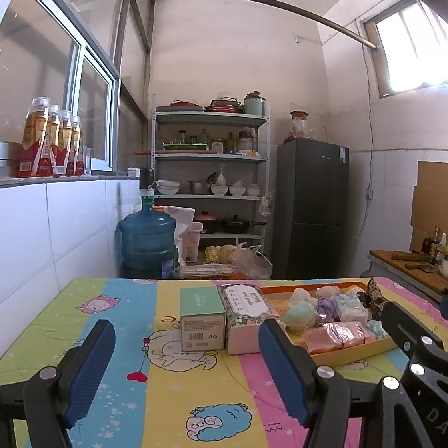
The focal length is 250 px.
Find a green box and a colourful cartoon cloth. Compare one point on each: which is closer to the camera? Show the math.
Green box: pixel (203, 315), depth ≈ 33.2 cm
Colourful cartoon cloth: pixel (174, 423), depth ≈ 22.4 cm
Depths: 22.4 < 33.2
Closer: colourful cartoon cloth
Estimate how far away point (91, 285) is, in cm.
57.1
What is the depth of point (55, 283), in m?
0.52
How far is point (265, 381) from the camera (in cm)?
28.3
